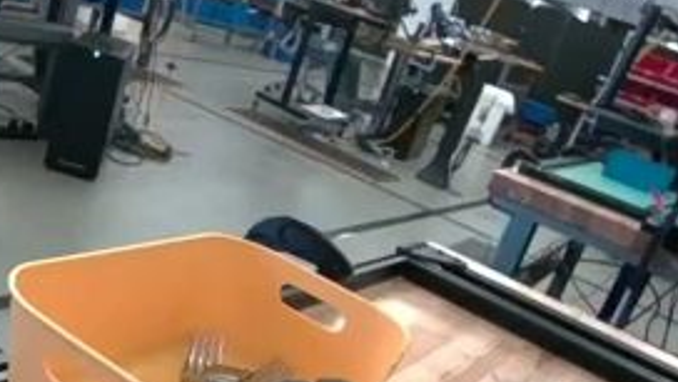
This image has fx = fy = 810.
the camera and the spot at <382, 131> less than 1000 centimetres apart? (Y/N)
Y.
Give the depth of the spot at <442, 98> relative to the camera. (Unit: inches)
I'd estimate 205.4 inches.
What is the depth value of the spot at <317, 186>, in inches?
182.8 inches or so.
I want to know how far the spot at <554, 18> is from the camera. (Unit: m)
I'd estimate 5.055 metres.
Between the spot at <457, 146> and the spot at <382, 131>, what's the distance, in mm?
Straight line: 490 millimetres.
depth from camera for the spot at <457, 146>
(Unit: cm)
It's roughly 522.1 centimetres from the lens.
